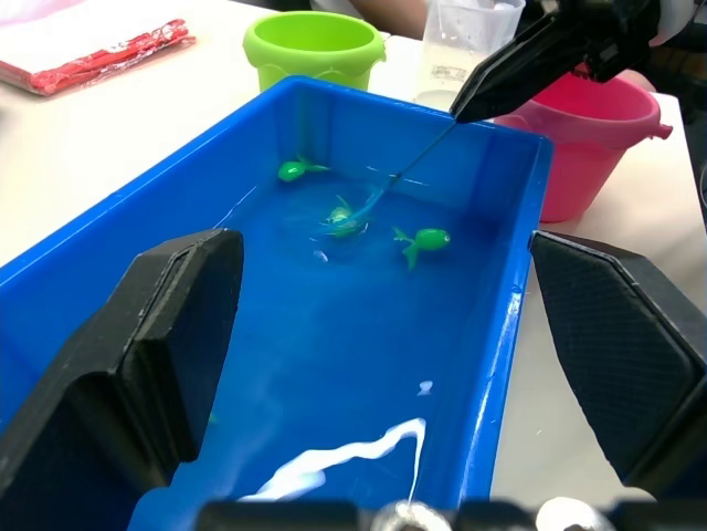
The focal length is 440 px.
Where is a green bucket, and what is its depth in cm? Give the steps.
Location: (349, 58)
Endpoints: (244, 50), (383, 50)
Size in pixels = 383 − 244 = 139 px
Physical size ≈ 10.0 cm
Distance from the camera = focal length × physical size / size in pixels = 440 × 10.0 / 139 = 31.7 cm
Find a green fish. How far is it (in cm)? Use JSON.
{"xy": [428, 238], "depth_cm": 27.1}
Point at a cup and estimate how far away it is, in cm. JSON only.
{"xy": [465, 30], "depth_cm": 36.5}
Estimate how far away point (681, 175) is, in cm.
38.6
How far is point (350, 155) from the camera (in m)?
0.30
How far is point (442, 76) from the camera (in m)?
0.41
